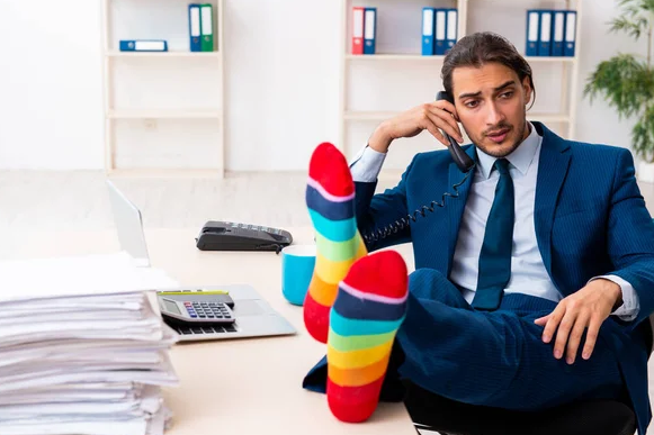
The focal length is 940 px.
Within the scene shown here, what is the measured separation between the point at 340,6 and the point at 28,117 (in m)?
2.07

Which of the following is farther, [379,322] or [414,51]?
[414,51]

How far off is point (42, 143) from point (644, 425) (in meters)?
5.06

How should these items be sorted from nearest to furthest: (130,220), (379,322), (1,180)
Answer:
1. (379,322)
2. (130,220)
3. (1,180)

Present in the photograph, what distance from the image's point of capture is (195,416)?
1.07 metres

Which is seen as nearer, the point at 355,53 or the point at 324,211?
the point at 324,211

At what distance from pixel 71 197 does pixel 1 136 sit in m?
1.01

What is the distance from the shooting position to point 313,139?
6071mm

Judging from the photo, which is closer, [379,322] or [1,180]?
[379,322]

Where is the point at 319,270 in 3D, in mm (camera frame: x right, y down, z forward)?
(-10, 67, 1190)

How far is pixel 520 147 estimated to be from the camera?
173 centimetres

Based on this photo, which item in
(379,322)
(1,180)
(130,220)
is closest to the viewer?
(379,322)

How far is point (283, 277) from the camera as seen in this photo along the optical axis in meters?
1.53

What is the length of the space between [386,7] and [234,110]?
1162 millimetres

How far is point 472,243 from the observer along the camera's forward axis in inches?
68.4

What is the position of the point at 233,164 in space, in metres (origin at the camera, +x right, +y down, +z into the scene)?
(-0.60, -0.34, 6.07)

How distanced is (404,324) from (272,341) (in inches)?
10.8

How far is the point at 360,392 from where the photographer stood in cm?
106

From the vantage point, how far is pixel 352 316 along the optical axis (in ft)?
3.35

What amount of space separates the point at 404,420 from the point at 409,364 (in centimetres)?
17

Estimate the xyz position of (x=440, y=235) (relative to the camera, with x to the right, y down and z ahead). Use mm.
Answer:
(210, 33, 1731)

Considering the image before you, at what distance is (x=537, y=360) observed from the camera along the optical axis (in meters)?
1.35

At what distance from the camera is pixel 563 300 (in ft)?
4.42
